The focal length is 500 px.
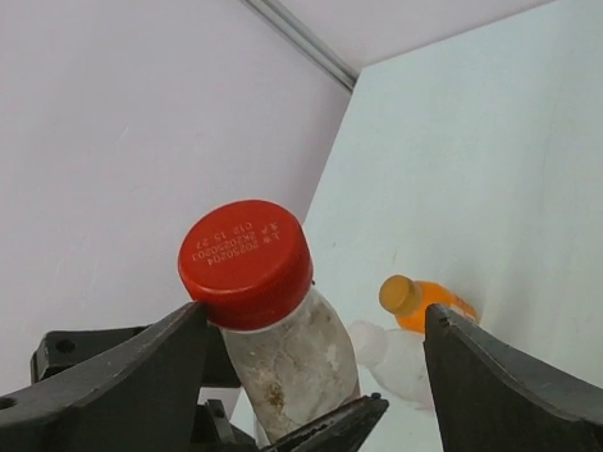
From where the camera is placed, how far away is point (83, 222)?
2.423ft

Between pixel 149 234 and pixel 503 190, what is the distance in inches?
20.65

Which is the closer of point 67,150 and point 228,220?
point 228,220

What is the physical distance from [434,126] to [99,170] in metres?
0.501

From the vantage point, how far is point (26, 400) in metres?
0.079

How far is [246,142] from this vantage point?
2.920 feet

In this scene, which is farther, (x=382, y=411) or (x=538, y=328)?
(x=538, y=328)

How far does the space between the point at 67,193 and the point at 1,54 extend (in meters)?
0.194

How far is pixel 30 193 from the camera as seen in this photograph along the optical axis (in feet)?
2.293

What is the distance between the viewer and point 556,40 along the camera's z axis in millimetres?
645

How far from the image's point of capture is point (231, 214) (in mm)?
158

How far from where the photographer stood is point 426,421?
0.542 meters

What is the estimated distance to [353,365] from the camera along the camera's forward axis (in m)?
0.196

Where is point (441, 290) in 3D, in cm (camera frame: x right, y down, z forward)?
(14.6, 6.7, 51.8)

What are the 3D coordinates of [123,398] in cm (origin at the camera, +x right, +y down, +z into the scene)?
(-3.1, 3.1, 8.7)

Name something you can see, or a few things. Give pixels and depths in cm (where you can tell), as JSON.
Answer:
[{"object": "cap", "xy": [246, 263], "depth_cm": 14.5}, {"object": "plain clear bottle", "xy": [401, 359]}, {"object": "orange-filled bottle", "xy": [432, 297]}]

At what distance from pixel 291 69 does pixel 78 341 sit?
792 millimetres

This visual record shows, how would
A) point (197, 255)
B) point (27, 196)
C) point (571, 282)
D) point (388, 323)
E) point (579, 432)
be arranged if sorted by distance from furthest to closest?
1. point (27, 196)
2. point (388, 323)
3. point (571, 282)
4. point (197, 255)
5. point (579, 432)
